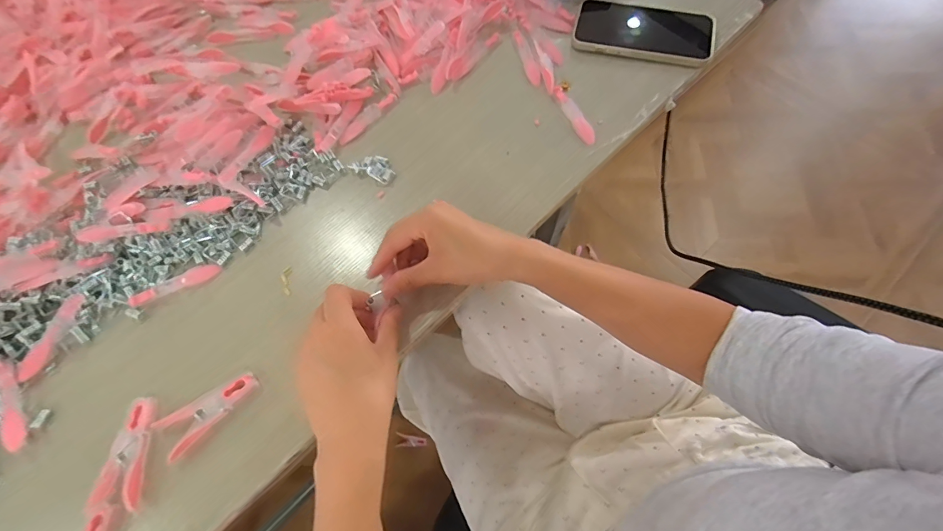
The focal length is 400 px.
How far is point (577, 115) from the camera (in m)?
0.401
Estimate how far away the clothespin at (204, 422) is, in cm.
31.6
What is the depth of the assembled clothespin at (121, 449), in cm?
30.8
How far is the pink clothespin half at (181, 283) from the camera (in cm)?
36.1
